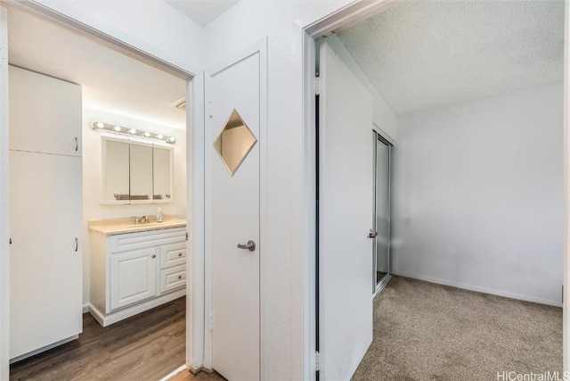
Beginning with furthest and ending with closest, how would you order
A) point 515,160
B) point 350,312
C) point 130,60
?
point 515,160 → point 130,60 → point 350,312

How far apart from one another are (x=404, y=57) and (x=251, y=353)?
2554mm

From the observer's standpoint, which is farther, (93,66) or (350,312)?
(93,66)

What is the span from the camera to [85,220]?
8.43 feet

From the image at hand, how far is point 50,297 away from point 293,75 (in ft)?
8.19

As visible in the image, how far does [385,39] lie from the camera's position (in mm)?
1825

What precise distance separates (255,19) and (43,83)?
6.06ft

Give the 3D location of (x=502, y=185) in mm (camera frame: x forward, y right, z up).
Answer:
(2865, 2652, 65)

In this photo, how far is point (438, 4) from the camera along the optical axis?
1.50m

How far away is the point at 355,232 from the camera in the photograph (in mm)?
1572

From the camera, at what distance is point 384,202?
3268mm

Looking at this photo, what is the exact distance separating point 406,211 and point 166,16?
3.56 m

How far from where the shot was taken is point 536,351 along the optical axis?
1.84 meters

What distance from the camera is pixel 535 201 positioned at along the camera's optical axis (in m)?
2.70

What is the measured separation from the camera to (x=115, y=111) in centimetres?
278

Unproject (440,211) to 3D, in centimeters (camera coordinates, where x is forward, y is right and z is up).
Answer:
(327, 216, -30)

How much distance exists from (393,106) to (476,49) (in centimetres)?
129

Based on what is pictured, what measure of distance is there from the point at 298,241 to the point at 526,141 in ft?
10.7

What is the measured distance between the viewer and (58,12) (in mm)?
1057

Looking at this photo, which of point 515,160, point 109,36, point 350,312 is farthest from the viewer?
point 515,160

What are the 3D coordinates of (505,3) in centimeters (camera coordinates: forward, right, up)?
(150, 141, 119)

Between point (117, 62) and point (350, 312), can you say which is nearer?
point (350, 312)

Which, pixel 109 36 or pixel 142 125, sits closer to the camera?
pixel 109 36
